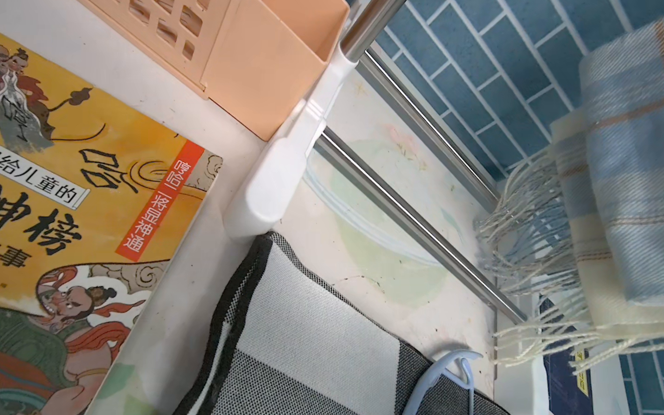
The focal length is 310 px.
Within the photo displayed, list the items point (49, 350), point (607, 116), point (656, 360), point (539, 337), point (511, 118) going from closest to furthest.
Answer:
point (49, 350) → point (607, 116) → point (539, 337) → point (511, 118) → point (656, 360)

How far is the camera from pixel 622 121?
0.312m

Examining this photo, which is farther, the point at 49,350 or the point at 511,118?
the point at 511,118

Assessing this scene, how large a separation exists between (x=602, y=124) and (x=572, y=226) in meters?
0.096

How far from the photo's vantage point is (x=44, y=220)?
0.151 m

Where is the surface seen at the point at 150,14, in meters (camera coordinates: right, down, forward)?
(-0.126, -0.123, 0.226)

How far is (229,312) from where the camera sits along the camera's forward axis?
19.3 cm

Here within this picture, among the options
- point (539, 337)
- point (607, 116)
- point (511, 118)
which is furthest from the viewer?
point (511, 118)

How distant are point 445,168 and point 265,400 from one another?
1.340 ft

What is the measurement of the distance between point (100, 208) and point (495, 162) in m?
0.631

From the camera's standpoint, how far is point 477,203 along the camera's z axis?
0.524 meters

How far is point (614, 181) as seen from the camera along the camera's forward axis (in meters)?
0.306

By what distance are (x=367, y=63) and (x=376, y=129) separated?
0.258 feet

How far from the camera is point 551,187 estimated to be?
411mm

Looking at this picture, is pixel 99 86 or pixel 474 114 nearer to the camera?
pixel 99 86

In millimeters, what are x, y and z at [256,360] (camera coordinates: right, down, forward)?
(-51, 96, 196)

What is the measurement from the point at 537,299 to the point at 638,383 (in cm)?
52.9

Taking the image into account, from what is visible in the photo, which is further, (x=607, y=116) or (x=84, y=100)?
(x=607, y=116)

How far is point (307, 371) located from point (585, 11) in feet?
1.729

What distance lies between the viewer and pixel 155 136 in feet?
0.660

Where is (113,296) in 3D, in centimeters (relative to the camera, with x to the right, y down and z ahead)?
(-11.5, 4.4, 15.3)

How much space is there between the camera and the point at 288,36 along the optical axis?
0.215 metres

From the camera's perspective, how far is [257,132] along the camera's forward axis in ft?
0.919
